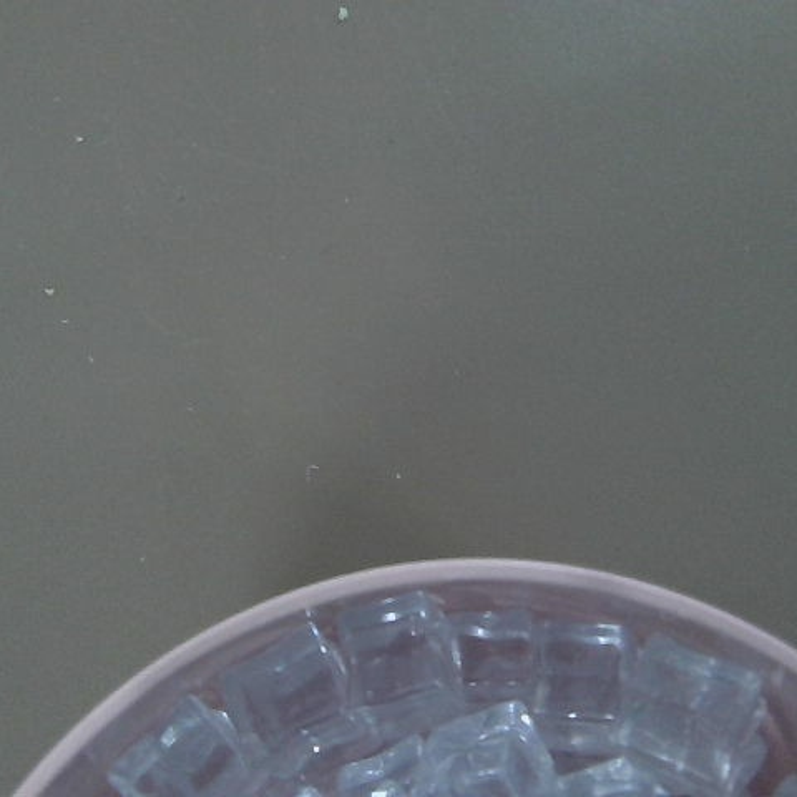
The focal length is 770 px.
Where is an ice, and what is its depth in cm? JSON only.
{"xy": [581, 660], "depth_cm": 16.9}
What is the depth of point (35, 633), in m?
0.224
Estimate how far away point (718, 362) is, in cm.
23.3
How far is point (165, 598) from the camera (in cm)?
22.5
